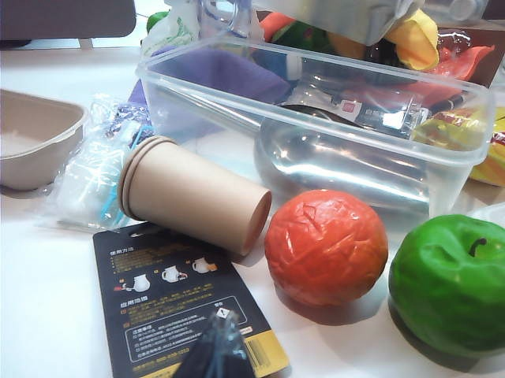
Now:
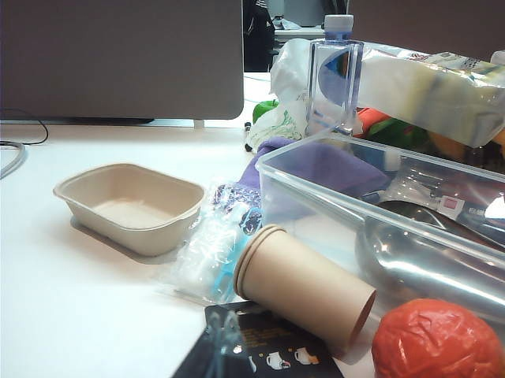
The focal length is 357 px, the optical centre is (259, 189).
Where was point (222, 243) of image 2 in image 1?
[107, 165]
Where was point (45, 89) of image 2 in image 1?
out of view
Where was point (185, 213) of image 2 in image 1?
[60, 136]
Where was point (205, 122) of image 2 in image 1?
[93, 41]
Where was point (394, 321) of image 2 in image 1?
[283, 215]
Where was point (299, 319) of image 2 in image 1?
[194, 230]
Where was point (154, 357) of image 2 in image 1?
[33, 292]
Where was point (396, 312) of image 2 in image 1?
[285, 206]
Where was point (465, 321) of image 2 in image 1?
[348, 205]
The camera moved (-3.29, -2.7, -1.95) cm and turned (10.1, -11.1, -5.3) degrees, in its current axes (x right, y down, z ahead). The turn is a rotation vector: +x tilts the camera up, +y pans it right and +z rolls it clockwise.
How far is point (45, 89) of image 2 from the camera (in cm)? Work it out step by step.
Match in image 1: out of view, so can't triangulate
Estimated depth: about 77.7 cm
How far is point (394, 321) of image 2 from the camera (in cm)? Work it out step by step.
Match in image 1: (283, 215)
Lens distortion: small
Without the rotation = (283, 215) rotated by (-10.1, 11.1, 5.3) degrees = (350, 287)
Shift in x = 350 - 394 = -44 px
Pixels from centre = 350 - 259 = 91 px
Depth = (focal length * move right - pixels from centre * move ahead) / shift = (357 * (-3.29) - 91 * (-1.95)) / (-44) = (-1174.53 - (-177.45)) / (-44) = -997.08 / (-44) = 22.7 cm
